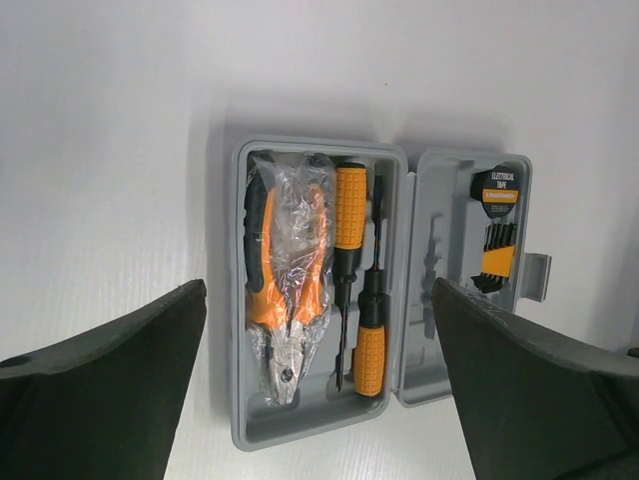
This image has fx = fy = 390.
Question: For this image, determine the depth of the spot at pixel x=574, y=310.
[A] 91.2 cm [B] 41.7 cm
Answer: B

Question: For this image, determine the depth of the spot at pixel x=117, y=273.
[A] 44.1 cm [B] 21.6 cm
Answer: B

Question: For this image, determine the depth of the spot at pixel x=147, y=421.
[A] 2.2 cm [B] 9.6 cm [C] 4.6 cm
Answer: B

